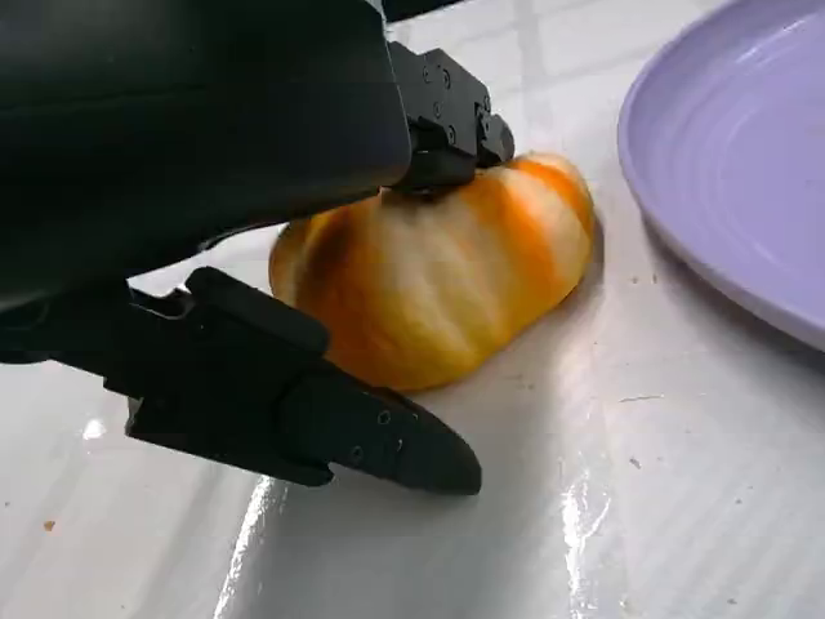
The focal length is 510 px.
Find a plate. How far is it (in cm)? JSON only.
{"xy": [735, 168], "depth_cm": 16.1}
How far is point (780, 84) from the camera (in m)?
0.18
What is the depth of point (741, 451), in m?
0.11
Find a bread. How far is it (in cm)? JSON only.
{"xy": [438, 277], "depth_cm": 13.6}
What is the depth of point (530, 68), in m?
0.28
